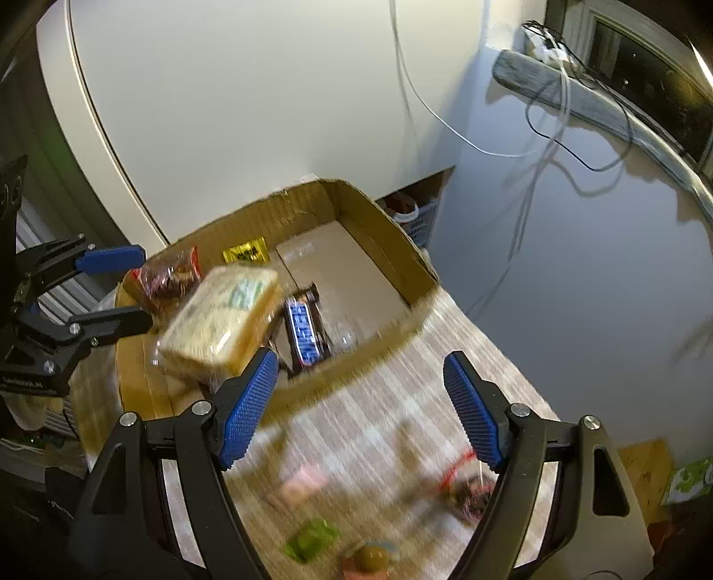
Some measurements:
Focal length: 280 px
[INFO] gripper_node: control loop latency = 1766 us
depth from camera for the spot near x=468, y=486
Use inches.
Around 5.7 inches.
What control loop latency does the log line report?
1766 us
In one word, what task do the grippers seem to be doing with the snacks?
Packing
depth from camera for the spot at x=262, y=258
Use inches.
10.8 inches.
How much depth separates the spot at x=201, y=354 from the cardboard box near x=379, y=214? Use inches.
Estimated 2.7 inches.
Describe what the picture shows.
Black gripper jaws with blue pads reach over a checked tablecloth holding small wrapped sweets and an open cardboard box of packaged snacks.
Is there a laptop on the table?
No, there isn't.
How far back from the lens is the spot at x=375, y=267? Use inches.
The camera is 10.7 inches from the spot at x=375, y=267.
